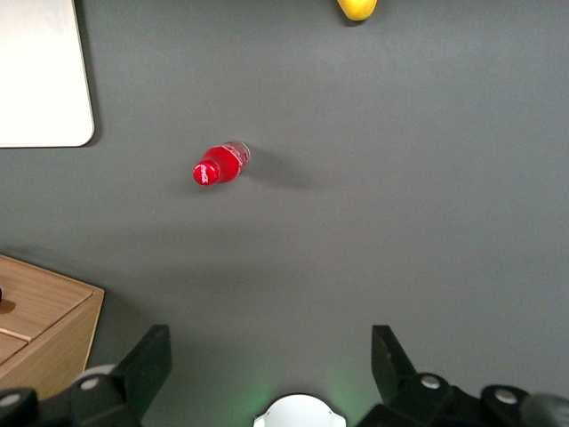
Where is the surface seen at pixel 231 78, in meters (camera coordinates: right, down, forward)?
(-0.091, -0.215, 0.542)

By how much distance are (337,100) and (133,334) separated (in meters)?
0.58

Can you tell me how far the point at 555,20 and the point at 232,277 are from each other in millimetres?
662

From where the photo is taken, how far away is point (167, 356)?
0.14m

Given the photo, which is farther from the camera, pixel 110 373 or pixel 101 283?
pixel 101 283

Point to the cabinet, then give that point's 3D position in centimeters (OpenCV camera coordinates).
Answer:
(44, 321), at (-37.2, 16.5, 51.8)

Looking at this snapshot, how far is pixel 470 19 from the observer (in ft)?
1.69

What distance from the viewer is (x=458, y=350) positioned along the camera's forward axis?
0.67 metres

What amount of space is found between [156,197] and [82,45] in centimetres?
26.0

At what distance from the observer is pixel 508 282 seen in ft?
2.06

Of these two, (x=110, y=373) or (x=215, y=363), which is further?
(x=215, y=363)

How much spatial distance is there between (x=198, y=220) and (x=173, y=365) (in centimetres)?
31.5

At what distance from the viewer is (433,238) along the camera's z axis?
608mm

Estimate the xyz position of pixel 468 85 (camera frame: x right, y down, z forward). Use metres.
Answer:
(0.285, -0.203, 0.539)

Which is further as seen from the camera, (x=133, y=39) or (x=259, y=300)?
(x=259, y=300)

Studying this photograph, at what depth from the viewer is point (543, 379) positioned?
685mm

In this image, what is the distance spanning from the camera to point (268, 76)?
1.773ft

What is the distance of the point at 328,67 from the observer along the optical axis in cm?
53.6
